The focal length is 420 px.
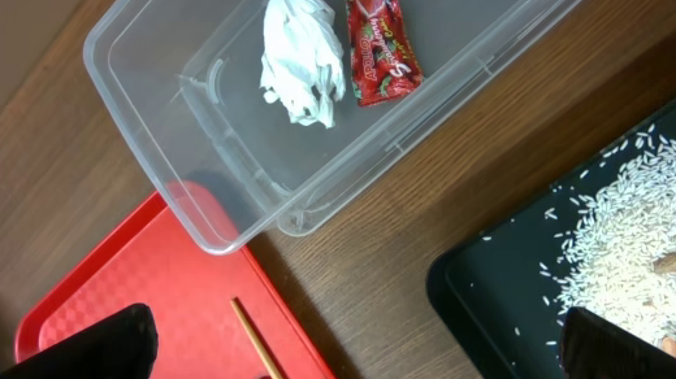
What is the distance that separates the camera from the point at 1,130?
47.3 centimetres

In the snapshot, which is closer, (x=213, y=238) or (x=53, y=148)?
(x=213, y=238)

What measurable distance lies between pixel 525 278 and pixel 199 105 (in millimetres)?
299

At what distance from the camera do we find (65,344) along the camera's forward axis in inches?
2.94

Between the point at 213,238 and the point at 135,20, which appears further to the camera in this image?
the point at 135,20

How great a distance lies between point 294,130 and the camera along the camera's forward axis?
34.9cm

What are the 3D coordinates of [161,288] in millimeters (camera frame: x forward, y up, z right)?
(403, -92, -163)

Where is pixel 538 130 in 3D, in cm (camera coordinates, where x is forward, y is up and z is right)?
(28.9, 4.2, 14.2)

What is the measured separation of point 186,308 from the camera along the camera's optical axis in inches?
15.50

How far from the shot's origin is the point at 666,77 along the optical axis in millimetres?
261

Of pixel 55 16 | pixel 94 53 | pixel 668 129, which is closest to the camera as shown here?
pixel 668 129

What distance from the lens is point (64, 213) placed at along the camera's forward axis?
446 millimetres

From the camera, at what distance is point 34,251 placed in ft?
1.518

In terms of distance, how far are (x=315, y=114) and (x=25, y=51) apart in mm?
353

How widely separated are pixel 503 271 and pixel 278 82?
0.720 feet

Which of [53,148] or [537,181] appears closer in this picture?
[537,181]

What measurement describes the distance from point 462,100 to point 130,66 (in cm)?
24.5

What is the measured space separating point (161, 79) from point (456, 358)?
318 mm

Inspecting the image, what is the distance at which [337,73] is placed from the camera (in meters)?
0.319

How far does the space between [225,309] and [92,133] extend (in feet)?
0.734

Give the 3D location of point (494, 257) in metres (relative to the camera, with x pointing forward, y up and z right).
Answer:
(0.301, -0.049, 0.114)

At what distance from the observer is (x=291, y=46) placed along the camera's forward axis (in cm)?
31.3

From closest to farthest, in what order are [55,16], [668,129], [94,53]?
1. [668,129]
2. [94,53]
3. [55,16]
